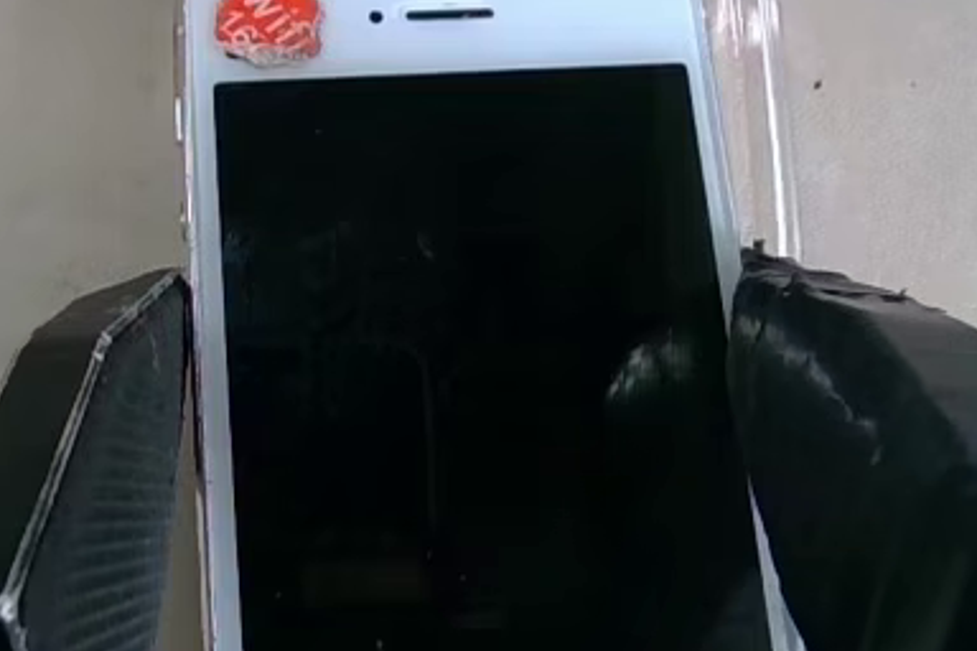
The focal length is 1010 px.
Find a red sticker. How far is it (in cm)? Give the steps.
Position in the image: (265, 24)
Edges: (217, 21), (319, 21)
Apparent size = 319 - 217 = 102 px
Physical size: about 1.0 cm
Distance from the camera = focal length * physical size / apparent size = 1010 * 1.0 / 102 = 9.9 cm
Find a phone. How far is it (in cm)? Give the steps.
Position in the image: (487, 609)
Edges: (200, 400), (721, 373)
Apparent size = sqrt((721 - 200)^2 + (400 - 373)^2) = 522 px
Physical size: about 5.0 cm
Distance from the camera = focal length * physical size / apparent size = 1010 * 5.0 / 522 = 9.7 cm
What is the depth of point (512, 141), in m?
0.103
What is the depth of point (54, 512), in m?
0.063
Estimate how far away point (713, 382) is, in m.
0.096
